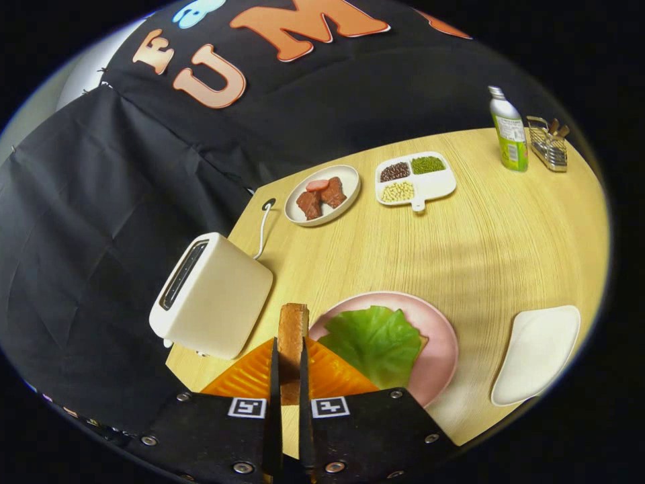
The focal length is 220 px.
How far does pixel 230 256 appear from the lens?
340 mm

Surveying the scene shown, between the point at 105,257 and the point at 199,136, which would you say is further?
the point at 199,136

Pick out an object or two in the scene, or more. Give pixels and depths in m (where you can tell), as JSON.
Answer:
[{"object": "pink plate", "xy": [440, 350], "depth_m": 0.185}, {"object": "white tray", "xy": [537, 353]}, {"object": "green leaf", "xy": [375, 343], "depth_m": 0.226}, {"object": "white toaster", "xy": [213, 296], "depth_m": 0.303}, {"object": "green-labelled bottle", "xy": [509, 131]}, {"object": "wire basket", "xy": [549, 144]}]

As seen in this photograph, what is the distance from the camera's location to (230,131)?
768 mm

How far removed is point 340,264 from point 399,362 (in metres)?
0.213

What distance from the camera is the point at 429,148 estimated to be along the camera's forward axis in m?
0.443

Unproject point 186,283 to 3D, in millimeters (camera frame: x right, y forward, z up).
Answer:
(-195, 270, -68)

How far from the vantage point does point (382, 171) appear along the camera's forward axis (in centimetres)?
45.8

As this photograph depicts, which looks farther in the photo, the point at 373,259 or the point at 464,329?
the point at 373,259

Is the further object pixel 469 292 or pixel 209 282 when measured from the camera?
pixel 209 282

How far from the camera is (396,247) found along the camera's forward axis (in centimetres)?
33.4

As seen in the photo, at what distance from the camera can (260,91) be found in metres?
0.548

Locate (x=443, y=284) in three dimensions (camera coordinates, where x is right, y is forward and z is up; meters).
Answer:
(0.159, 0.252, -0.059)

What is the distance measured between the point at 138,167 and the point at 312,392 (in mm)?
1155

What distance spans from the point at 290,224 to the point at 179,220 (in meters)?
0.690

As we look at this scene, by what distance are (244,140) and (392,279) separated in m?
0.866

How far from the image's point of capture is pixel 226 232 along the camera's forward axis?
1.043 m

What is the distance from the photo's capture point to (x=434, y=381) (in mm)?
162
